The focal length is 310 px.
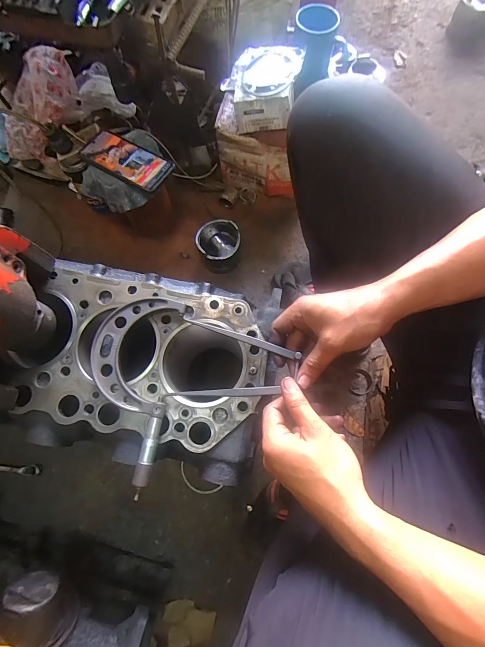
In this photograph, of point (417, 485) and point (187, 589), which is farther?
point (187, 589)

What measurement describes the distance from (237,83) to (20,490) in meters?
0.882

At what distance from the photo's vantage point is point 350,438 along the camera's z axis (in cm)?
63.1

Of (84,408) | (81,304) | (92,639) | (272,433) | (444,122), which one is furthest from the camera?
(444,122)

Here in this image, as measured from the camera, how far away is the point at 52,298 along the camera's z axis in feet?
1.281

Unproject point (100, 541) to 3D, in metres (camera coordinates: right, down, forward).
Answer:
(-0.264, 0.404, 0.577)

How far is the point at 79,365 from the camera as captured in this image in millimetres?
367

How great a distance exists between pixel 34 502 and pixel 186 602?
0.343 metres

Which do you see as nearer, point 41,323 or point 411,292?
point 411,292

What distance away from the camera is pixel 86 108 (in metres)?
0.738

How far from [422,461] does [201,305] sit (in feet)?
0.973

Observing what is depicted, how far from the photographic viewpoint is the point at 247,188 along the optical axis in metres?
0.774

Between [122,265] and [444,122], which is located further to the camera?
[444,122]

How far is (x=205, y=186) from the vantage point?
77.2 centimetres

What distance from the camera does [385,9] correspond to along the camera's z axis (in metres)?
0.970

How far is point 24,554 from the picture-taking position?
0.520 m

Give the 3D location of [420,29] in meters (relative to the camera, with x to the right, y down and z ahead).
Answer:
(0.528, -0.875, 0.925)

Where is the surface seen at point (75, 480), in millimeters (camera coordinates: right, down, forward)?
(-333, 313, 619)

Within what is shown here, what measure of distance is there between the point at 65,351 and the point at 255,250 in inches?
19.55

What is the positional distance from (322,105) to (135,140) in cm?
40.9

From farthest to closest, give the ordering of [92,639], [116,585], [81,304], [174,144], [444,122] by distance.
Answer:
[444,122] → [174,144] → [116,585] → [92,639] → [81,304]

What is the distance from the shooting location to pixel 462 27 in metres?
0.857

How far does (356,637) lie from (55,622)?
0.444 meters
